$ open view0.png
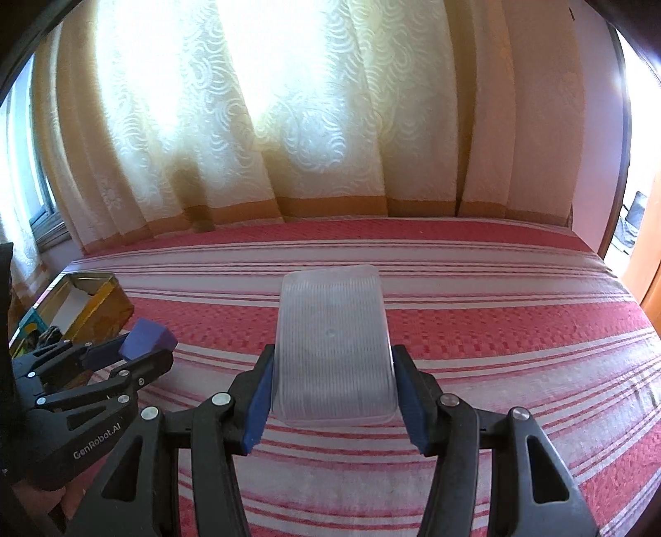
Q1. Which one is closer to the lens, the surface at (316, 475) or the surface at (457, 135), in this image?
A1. the surface at (316, 475)

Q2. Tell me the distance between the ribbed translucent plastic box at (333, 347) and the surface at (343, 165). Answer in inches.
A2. 10.1 inches

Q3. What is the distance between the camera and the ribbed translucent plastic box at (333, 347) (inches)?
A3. 4.2 inches

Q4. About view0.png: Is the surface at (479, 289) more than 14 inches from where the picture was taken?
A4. no

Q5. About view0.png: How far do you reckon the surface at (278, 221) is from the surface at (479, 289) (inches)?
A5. 11.0 inches

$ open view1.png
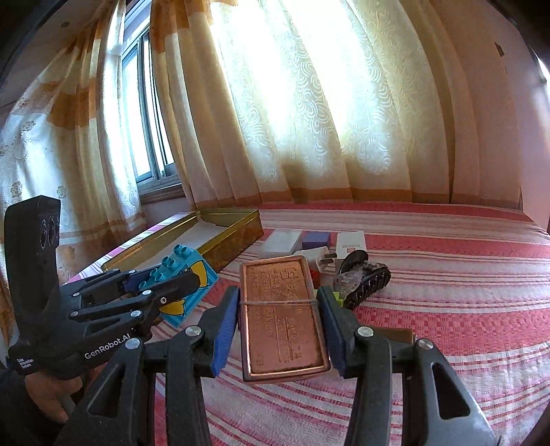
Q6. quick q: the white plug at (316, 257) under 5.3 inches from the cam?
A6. no

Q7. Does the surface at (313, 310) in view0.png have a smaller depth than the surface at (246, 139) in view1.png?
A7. yes

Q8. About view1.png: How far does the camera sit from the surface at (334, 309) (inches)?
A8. 3.6 inches

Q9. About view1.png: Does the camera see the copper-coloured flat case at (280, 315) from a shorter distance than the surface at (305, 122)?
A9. yes

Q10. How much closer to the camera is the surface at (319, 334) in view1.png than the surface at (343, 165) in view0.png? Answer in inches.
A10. 7.9 inches

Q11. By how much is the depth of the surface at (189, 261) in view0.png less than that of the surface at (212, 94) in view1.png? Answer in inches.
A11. 6.7 inches

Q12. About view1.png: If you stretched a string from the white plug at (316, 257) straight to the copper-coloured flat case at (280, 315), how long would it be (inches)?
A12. 5.8 inches

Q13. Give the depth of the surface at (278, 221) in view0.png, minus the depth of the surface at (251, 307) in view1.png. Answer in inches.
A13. 9.9 inches

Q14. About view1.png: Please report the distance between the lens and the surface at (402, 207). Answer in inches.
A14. 16.3 inches

